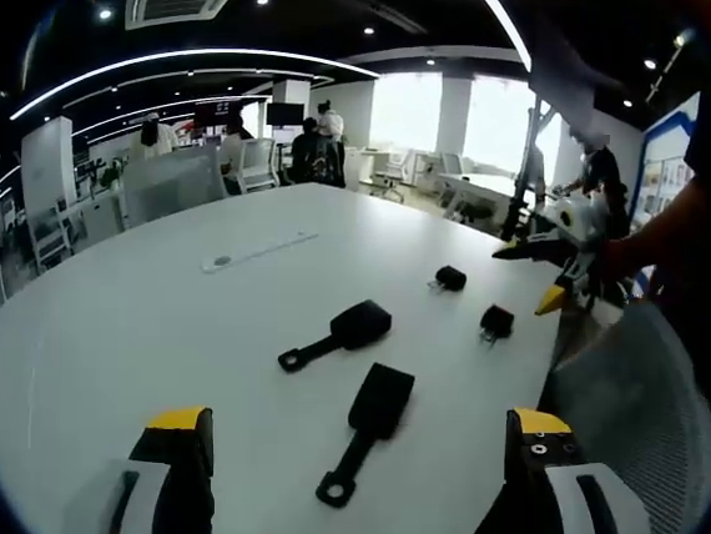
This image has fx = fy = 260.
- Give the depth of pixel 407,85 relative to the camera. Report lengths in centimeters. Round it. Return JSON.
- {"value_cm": 416}
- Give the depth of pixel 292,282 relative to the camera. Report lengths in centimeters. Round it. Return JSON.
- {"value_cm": 45}
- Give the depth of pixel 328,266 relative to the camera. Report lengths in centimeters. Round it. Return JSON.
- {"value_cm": 50}
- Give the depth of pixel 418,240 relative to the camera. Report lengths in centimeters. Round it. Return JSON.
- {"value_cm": 64}
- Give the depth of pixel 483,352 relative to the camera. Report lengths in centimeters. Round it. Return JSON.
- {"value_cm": 32}
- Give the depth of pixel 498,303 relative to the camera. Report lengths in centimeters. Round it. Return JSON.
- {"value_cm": 43}
